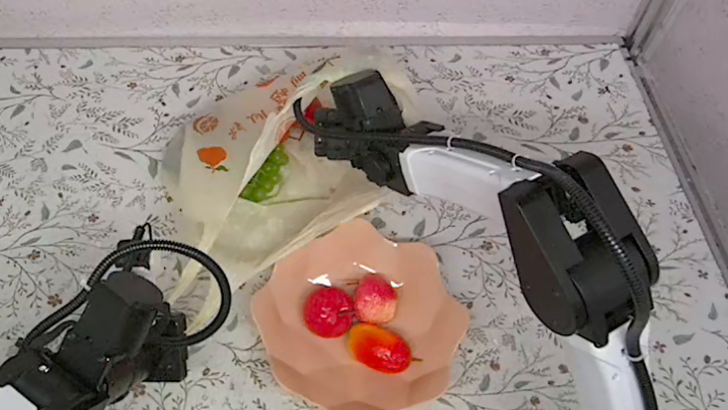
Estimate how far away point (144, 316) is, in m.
0.671
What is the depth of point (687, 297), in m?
0.956
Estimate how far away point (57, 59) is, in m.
1.218
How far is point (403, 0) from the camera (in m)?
1.238
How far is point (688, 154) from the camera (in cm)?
116.1
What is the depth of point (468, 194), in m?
0.695
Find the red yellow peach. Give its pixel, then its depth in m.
(378, 300), 0.885 m
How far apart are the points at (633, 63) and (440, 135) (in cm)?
66.1
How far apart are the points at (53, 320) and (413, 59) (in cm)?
76.0
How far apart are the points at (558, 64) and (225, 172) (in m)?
0.621
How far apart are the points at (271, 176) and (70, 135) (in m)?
0.318
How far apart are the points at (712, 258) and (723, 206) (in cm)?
14.2
